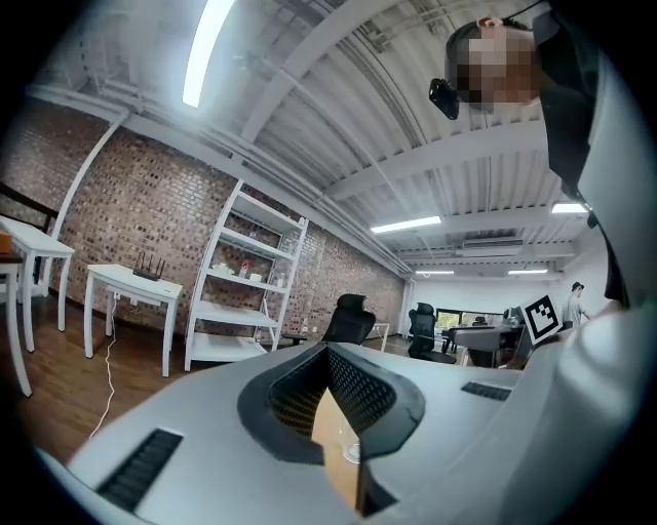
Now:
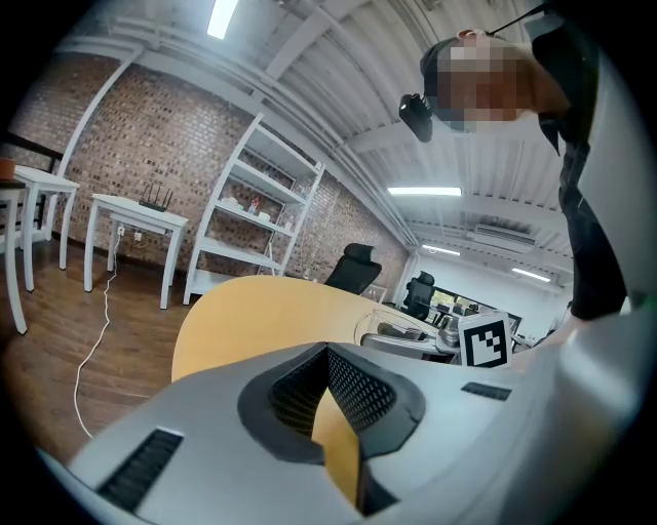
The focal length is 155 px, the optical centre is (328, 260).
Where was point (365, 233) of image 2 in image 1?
[358, 272]
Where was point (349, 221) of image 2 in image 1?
[340, 264]
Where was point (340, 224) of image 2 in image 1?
[331, 268]
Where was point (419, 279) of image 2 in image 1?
[418, 311]
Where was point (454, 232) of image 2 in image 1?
[443, 253]
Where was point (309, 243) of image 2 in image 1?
[303, 293]
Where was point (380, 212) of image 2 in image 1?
[368, 250]
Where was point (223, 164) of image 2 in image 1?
[211, 228]
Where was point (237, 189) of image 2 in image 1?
[227, 250]
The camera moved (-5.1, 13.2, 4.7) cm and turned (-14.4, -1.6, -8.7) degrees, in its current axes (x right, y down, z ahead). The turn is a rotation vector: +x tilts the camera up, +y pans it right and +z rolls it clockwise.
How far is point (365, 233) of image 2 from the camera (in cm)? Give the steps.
In image 1: (358, 272)
Lens distortion: small
With the camera's turn undone = (358, 272) rotated by (14.4, 1.6, 8.7) degrees = (364, 238)
Shift in y = 238 - 233 = 5 px, too small to triangulate
Depth by eye ≈ 373.6 cm
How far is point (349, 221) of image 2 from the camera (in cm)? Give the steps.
In image 1: (340, 264)
Lens distortion: small
With the camera's turn undone = (340, 264) rotated by (14.4, 1.6, 8.7) degrees = (347, 227)
Shift in y = 227 - 221 = 6 px, too small to triangulate
Depth by eye ≈ 324.6 cm
